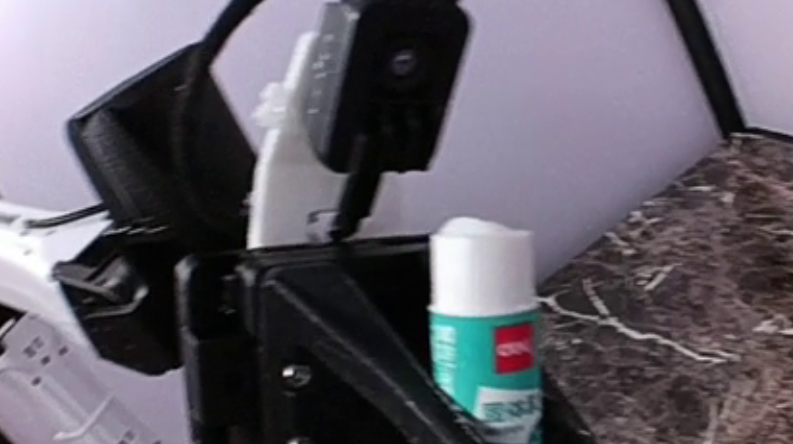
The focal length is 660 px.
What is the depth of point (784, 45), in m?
0.69
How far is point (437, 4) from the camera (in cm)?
16.2
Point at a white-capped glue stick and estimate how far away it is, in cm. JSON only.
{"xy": [482, 268], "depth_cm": 13.4}
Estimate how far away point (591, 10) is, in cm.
76.5
